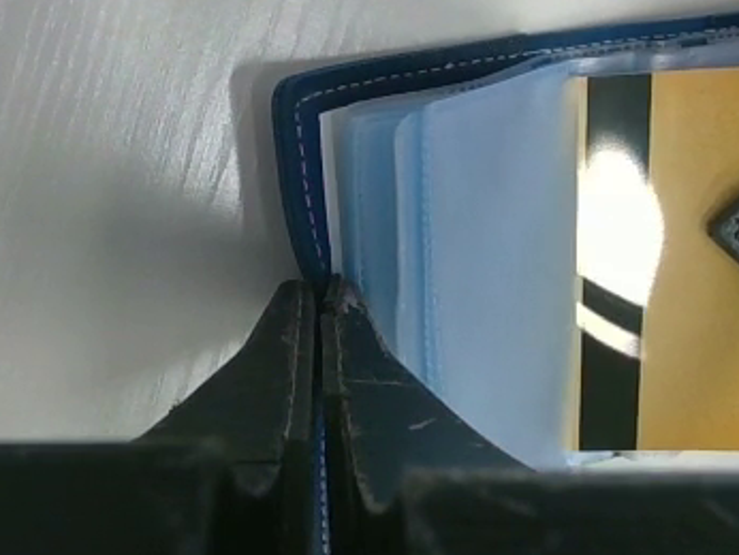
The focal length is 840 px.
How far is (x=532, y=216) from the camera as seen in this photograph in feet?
0.52

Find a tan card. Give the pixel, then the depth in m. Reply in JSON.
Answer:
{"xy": [733, 176], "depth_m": 0.167}

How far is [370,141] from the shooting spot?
13.4cm

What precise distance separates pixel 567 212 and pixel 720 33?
0.05 m

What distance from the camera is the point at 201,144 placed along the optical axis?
133 mm

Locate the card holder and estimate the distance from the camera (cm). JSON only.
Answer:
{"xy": [466, 195], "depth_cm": 14.6}

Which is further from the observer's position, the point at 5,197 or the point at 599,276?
the point at 599,276

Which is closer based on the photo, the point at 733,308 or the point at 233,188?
the point at 233,188

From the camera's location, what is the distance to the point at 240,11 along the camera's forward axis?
0.13 metres

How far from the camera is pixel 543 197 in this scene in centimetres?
15.8

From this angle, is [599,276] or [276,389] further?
[599,276]

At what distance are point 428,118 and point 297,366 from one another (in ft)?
0.17

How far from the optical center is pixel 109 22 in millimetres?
119

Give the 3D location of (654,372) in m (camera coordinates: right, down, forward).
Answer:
(0.059, 0.019, 0.179)

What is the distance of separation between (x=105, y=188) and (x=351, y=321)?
0.04 m

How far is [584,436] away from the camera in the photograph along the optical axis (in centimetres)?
18.2

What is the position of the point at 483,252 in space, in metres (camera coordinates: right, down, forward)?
(0.020, -0.005, 0.152)

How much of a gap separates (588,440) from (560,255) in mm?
43

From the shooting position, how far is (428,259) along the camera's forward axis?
145 mm
